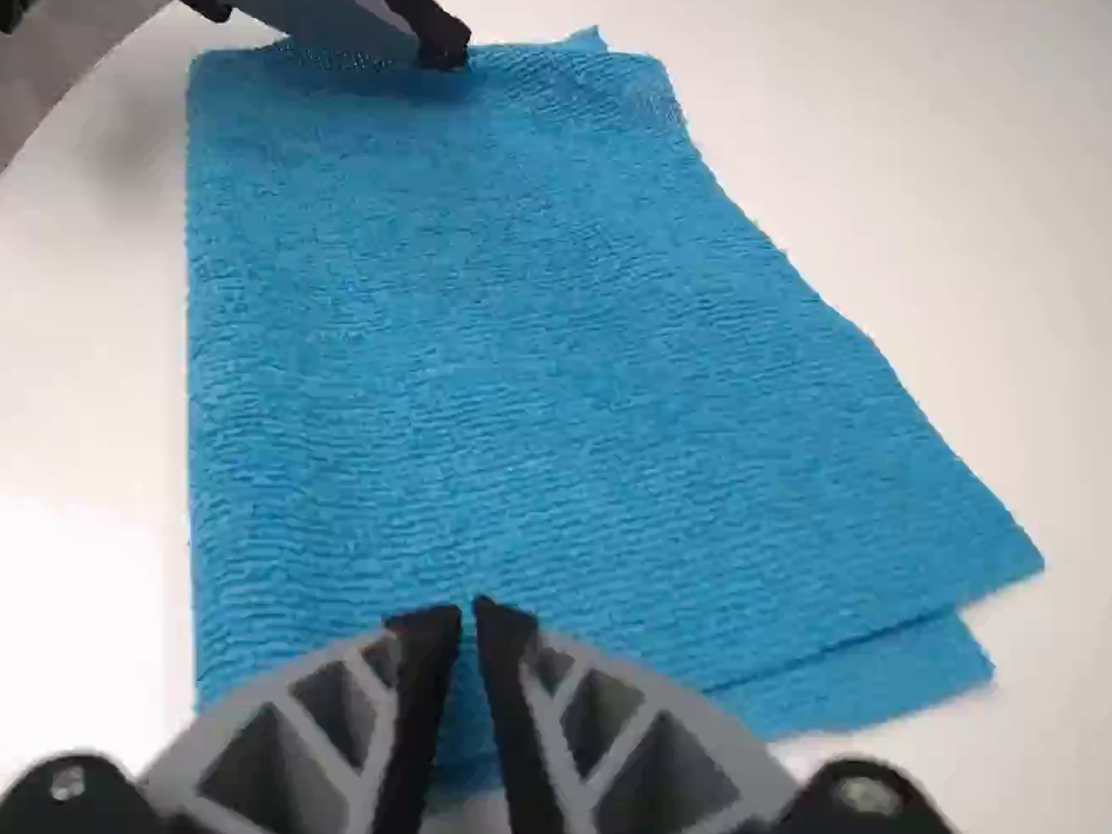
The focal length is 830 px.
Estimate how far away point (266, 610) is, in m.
0.124
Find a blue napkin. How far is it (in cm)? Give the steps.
Location: (503, 352)
Opposite edges: (189, 391), (897, 381)
Apparent span = sqrt((897 - 189)**2 + (391 - 381)**2) = 708 px
Physical span ~ 14.9 cm
Depth = focal length * physical span / apparent span = 830 * 14.9 / 708 = 17.5 cm
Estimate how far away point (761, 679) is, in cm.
12.9
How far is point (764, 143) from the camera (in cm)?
25.7
